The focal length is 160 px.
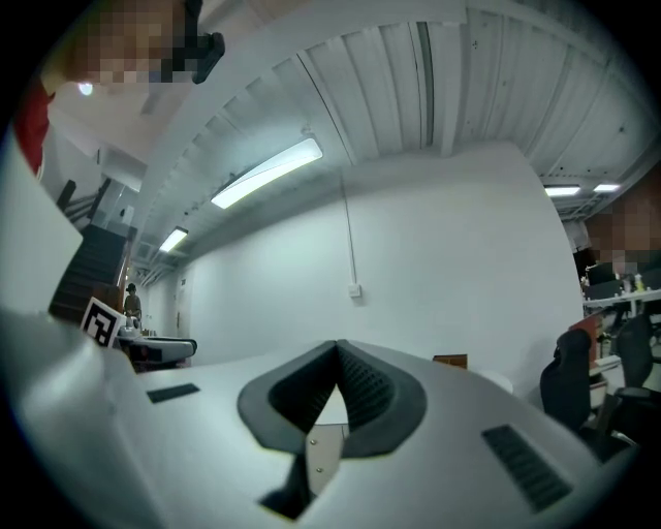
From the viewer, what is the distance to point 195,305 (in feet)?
6.88

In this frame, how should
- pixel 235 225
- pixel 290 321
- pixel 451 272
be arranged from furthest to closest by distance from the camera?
1. pixel 235 225
2. pixel 290 321
3. pixel 451 272

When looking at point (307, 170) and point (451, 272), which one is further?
point (307, 170)

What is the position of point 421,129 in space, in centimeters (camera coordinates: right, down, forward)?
(80.3, -123.9, 106.9)

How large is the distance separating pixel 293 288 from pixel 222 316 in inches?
48.67

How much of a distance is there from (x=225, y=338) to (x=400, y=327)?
6.552 ft

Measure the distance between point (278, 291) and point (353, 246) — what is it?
0.84m

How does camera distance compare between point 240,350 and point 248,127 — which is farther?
point 240,350

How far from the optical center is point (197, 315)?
200.1 cm

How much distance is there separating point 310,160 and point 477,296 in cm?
152.8

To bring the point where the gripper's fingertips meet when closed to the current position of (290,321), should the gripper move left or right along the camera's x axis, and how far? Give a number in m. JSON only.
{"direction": "left", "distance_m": 0.393}

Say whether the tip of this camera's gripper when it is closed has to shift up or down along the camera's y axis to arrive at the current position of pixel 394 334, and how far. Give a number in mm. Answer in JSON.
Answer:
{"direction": "down", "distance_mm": 444}

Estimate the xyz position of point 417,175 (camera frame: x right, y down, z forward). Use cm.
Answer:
(74.2, -79.2, 120.0)

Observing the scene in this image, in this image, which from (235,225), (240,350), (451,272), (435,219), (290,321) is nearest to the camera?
(451,272)

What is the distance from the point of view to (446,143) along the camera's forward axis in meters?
0.99

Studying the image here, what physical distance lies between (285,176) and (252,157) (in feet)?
1.36

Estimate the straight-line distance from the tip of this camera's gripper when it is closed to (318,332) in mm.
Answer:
1210

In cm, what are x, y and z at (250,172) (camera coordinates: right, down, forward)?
(-67.3, -72.1, 104.2)

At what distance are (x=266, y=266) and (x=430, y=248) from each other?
1534 mm

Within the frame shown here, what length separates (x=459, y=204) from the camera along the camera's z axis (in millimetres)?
1005

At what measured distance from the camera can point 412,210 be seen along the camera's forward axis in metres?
1.15

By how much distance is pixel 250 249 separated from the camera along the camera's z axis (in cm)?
177.1

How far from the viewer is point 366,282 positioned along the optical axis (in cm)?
115.5

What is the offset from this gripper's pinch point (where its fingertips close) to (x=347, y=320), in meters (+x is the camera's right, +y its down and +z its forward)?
(0.099, 0.386, 1.029)

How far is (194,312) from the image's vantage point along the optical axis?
206.5cm

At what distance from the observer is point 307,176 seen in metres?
1.62

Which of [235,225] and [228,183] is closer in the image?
[228,183]
